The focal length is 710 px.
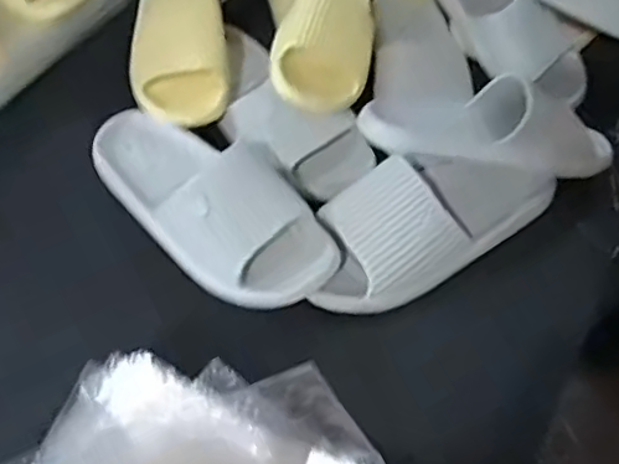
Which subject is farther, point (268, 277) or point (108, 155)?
point (108, 155)

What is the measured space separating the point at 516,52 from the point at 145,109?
0.397 meters

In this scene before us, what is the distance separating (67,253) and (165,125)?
0.532ft

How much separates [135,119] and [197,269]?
191 mm

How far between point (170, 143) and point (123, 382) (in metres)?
0.274

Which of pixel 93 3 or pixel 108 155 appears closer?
pixel 108 155

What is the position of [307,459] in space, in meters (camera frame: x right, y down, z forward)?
(-0.002, 0.173, 0.540)

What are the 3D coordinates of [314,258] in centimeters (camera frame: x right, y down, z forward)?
(0.4, 2.4, 64.8)

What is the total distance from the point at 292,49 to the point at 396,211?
18.8 cm

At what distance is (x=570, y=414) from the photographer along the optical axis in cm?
101.6

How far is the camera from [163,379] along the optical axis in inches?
20.77

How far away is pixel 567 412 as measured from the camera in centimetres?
101.6

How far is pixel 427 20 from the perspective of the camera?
2.726 ft

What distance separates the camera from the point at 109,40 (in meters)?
0.818

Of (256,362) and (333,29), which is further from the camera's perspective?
(333,29)

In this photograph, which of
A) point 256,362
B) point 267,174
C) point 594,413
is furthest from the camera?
point 594,413

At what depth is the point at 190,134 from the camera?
2.335 feet

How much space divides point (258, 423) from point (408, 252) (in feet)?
0.702

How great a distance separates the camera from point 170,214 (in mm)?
645

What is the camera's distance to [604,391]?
39.58 inches

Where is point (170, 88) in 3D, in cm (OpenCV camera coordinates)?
(-14.3, -14.7, 72.7)

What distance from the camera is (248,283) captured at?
0.624 m

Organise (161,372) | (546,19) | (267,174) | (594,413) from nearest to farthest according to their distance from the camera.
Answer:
(161,372) → (267,174) → (546,19) → (594,413)
